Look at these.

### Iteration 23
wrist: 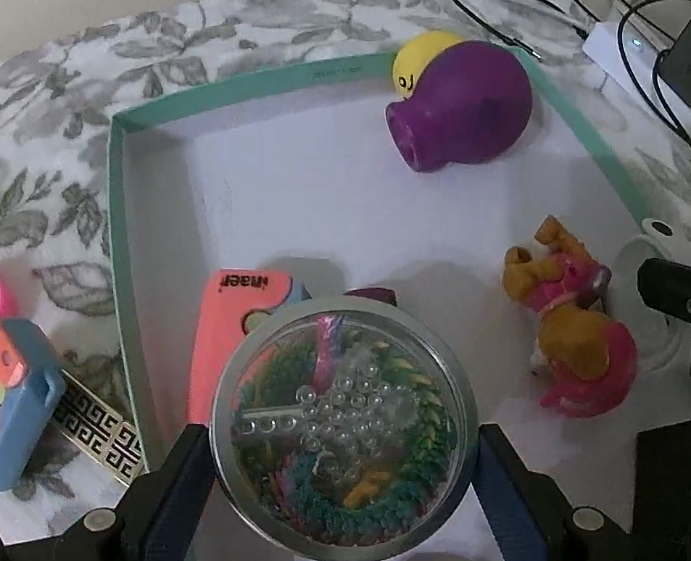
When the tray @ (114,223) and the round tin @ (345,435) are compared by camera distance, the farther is the tray.
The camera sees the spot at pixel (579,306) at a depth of 147 millimeters.
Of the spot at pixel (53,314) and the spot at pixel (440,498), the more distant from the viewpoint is the spot at pixel (53,314).

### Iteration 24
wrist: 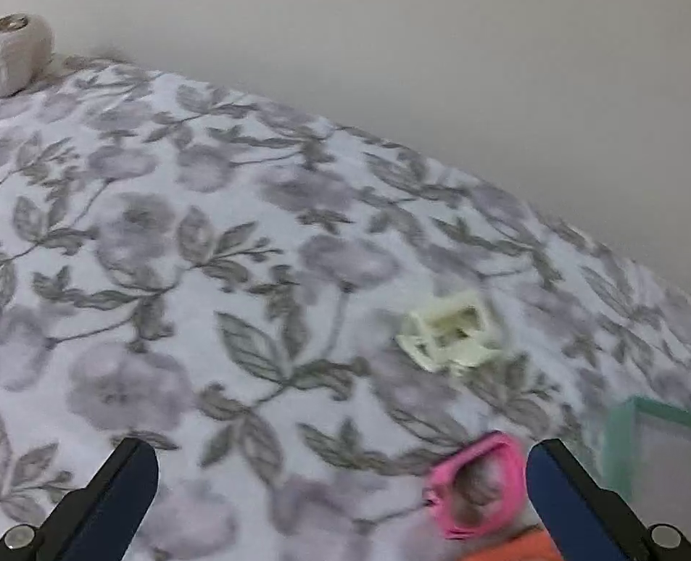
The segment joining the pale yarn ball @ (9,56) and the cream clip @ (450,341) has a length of 508 millimeters.
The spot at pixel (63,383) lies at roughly 210 millimeters from the camera.
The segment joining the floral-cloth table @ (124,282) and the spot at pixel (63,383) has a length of 76 millimeters.

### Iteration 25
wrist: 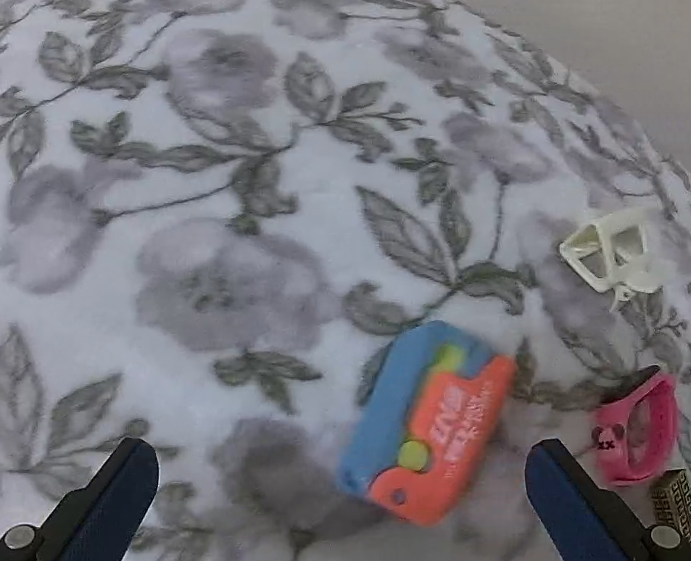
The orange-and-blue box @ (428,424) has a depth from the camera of 138 millimeters.
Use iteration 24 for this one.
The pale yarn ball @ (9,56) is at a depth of 330 millimeters.
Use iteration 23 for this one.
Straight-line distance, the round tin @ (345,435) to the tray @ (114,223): 115 millimeters.
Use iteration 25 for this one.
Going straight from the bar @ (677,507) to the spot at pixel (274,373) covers 210 millimeters.
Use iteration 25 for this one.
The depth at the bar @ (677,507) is 157 millimeters.
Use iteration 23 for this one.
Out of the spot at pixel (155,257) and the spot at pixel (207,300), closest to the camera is the spot at pixel (207,300).
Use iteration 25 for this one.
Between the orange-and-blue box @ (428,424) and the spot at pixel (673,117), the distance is 374 millimeters.
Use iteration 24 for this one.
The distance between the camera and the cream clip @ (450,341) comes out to 245 millimeters.
